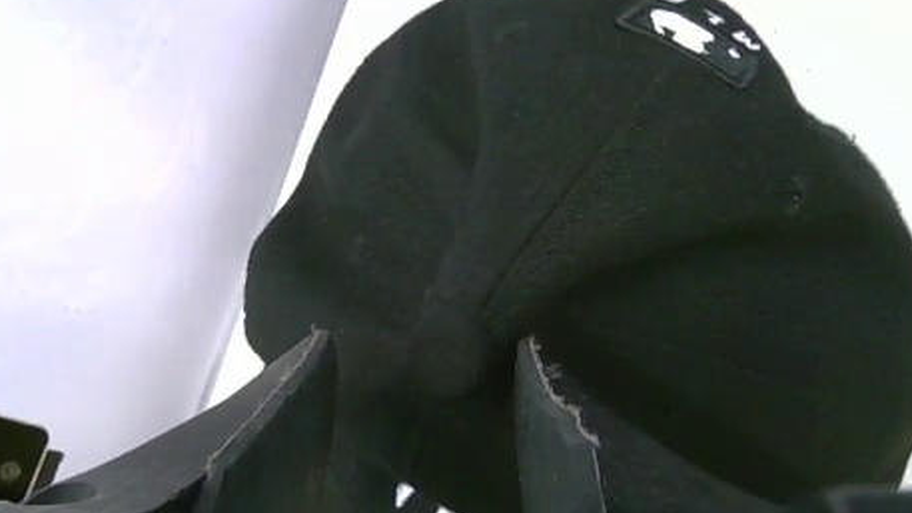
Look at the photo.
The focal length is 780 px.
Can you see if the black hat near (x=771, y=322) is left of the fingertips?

No

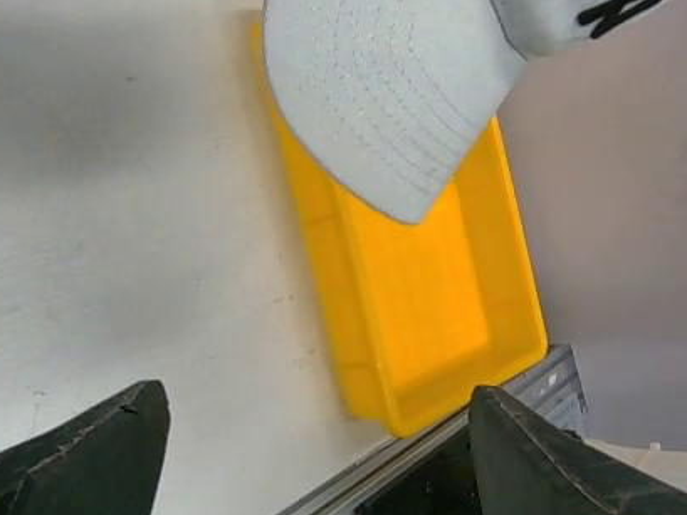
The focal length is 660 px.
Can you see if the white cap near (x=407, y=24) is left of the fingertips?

No

